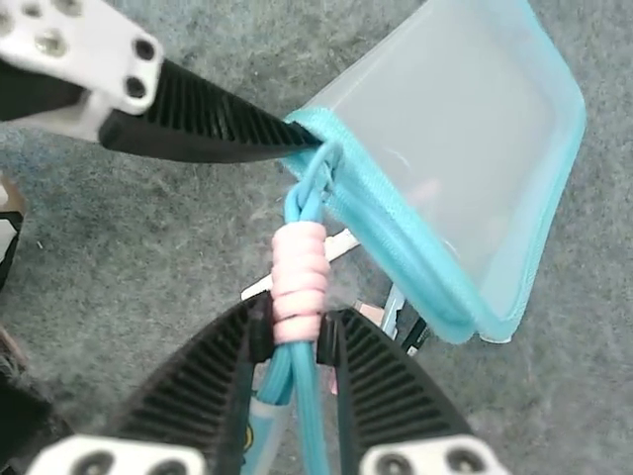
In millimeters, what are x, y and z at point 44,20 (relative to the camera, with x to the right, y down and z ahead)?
(-57, -44, 90)

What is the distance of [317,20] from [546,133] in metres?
0.16

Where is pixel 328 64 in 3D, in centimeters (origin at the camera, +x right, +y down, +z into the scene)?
(0.2, -10.8, 27.9)

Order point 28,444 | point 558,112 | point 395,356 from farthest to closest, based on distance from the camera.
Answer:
point 558,112
point 28,444
point 395,356

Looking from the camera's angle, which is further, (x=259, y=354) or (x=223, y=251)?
(x=223, y=251)

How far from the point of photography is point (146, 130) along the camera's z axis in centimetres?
11.3

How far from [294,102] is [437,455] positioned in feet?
0.78

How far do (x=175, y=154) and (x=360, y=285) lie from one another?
18.5cm

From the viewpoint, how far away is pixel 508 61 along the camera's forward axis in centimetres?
28.3

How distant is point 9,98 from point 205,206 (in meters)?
0.17

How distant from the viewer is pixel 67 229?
0.26 m

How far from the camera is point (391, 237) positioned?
17.3 centimetres

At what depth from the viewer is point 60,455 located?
6.9 centimetres

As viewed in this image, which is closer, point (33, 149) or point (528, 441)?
point (33, 149)

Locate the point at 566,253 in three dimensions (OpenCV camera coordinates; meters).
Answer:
(0.166, 0.011, 0.310)

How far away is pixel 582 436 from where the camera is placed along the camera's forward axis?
0.32m

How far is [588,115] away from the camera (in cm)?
30.7

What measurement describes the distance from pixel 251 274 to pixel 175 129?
0.17m

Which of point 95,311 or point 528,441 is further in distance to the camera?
point 528,441

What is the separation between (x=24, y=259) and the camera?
258 mm

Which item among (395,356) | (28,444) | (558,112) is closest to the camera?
(395,356)

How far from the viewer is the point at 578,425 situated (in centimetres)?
32.0

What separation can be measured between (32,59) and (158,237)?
188 mm
